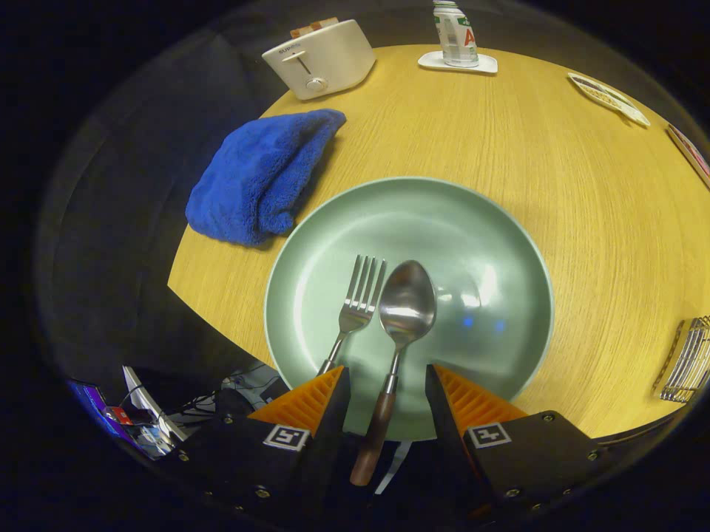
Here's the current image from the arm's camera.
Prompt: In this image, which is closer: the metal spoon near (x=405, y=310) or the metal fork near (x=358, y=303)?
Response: The metal spoon.

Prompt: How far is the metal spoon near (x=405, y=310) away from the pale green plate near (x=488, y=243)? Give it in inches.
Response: 3 inches.

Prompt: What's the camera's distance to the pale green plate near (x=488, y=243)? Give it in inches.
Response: 6 inches.

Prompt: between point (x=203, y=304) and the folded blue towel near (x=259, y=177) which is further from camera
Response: Point (x=203, y=304).

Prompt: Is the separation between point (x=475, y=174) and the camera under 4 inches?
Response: Nope.

